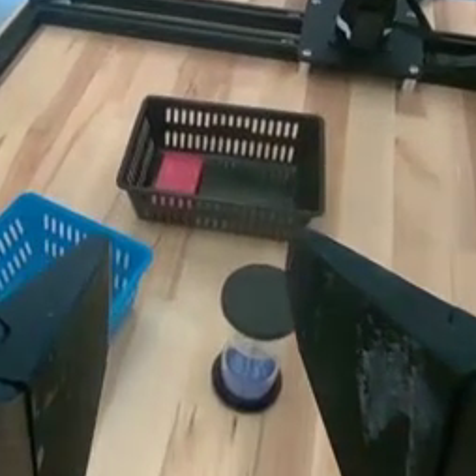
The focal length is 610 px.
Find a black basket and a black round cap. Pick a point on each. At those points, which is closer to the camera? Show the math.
Black basket: at (261, 145), depth: about 53.4 cm
Black round cap: at (255, 310), depth: about 32.9 cm
Depths: 32.9 < 53.4
Closer to the camera: black round cap
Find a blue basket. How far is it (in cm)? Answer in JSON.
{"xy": [36, 229], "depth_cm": 45.8}
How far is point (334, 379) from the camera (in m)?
0.086
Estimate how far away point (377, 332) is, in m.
0.073
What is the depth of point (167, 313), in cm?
44.0
